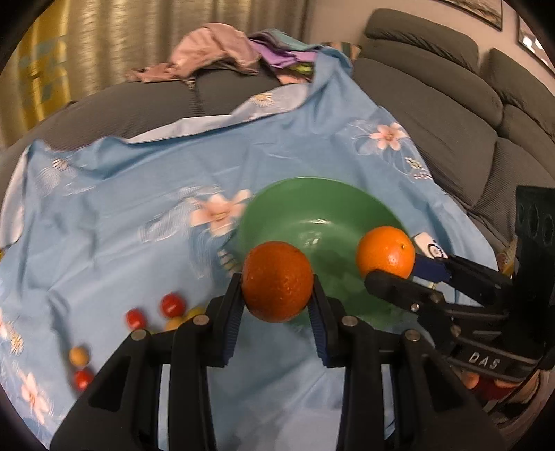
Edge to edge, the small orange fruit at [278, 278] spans 1.3 inches.
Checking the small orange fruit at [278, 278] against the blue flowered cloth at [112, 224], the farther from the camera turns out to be the blue flowered cloth.
